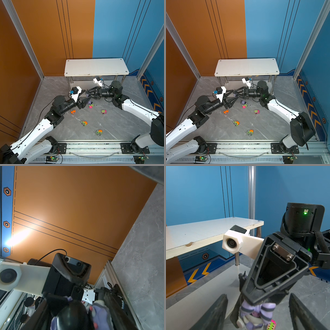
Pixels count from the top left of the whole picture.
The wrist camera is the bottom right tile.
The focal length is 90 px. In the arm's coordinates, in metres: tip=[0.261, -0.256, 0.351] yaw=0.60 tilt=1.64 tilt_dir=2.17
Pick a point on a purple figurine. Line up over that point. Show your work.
Purple figurine: at (258, 309)
Where the gripper would land: (257, 299)
Gap right in the image ≈ 0.001 m
Gap up in the image ≈ -0.011 m
Image right, in the arm's axes = (cos(yaw), sin(yaw)) = (cos(0.60), sin(0.60)) = (0.825, 0.565)
Image up, in the arm's axes = (-sin(yaw), cos(yaw)) = (-0.565, 0.825)
Move = gap right × image right + gap up × image up = 0.001 × (0.825, 0.565) + (-0.011) × (-0.565, 0.825) = (0.007, -0.009) m
New position = tip + move = (0.261, -0.256) + (0.007, -0.009) = (0.268, -0.265) m
Length of the move = √(0.007² + (-0.009)²) = 0.011 m
Already lined up (within 0.02 m)? 0.011 < 0.02, so yes
